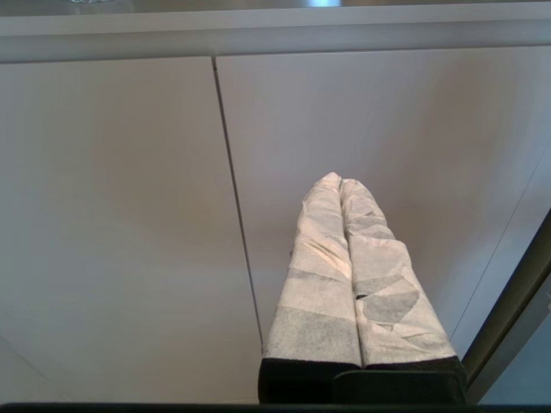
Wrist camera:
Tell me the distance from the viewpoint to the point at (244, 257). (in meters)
about 0.640 meters

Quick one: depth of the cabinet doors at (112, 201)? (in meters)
about 0.541 meters

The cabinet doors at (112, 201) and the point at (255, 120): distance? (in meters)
about 0.241 meters

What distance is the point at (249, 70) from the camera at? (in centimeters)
about 41.1 centimeters

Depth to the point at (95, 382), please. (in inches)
about 39.0 inches

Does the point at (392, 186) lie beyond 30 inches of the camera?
no

